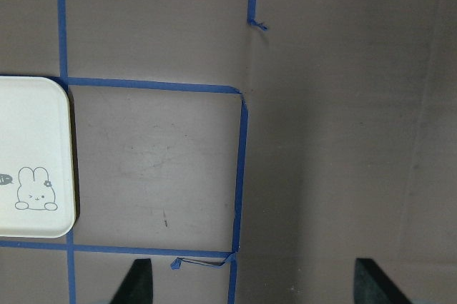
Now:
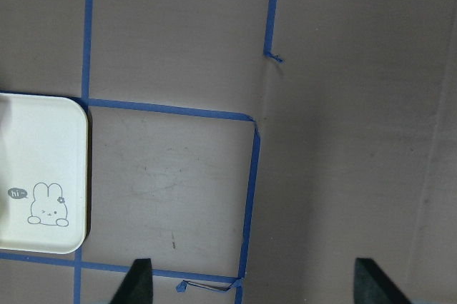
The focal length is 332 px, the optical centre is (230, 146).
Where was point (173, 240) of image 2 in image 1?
[165, 219]
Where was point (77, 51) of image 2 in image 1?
[52, 27]
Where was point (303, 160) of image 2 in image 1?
[292, 131]
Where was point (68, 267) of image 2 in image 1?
[60, 251]
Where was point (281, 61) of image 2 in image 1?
[266, 28]
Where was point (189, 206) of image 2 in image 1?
[179, 183]
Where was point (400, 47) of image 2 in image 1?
[388, 10]
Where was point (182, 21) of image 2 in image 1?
out of view
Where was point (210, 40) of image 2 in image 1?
[191, 10]
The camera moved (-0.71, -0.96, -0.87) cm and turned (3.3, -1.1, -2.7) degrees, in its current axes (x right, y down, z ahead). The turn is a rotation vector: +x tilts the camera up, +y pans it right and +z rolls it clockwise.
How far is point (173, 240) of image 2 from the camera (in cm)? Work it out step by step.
Match in image 1: (165, 219)
Lens distortion: small
Without the rotation = (165, 219) rotated by (-3.3, 1.1, 2.7) degrees = (167, 236)
Parallax in x = 167 - 173 = -6 px, too small to triangulate
Estimated depth: about 47.9 cm
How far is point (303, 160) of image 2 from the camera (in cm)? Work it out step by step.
Match in image 1: (292, 131)
Lens distortion: small
Without the rotation = (292, 131) rotated by (-3.3, 1.1, 2.7) degrees = (299, 153)
Parallax in y = 153 - 160 = -7 px, too small to triangulate
Estimated depth: about 45.9 cm
